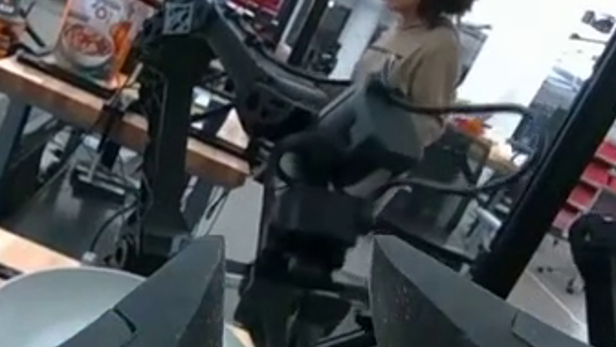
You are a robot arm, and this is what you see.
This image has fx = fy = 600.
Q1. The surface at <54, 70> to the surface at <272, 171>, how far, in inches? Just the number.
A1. 58.2

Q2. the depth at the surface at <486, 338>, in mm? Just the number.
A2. 70

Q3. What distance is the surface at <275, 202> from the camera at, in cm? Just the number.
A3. 43.9

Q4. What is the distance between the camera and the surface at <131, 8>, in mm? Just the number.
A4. 1810

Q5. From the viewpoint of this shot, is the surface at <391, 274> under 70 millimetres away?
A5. No

